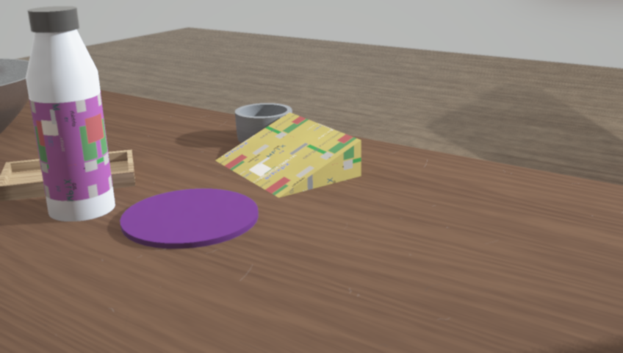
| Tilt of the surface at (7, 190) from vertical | 0° |
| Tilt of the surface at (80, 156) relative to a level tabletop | 90° |
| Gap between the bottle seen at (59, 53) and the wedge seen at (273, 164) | 4.0 inches |
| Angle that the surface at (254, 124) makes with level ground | 89° |
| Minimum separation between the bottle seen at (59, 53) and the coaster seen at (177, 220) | 0.6 inches |
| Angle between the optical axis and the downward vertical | 70° |
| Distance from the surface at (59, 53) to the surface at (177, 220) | 5.1 inches |
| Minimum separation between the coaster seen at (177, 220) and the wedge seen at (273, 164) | 0.9 inches |
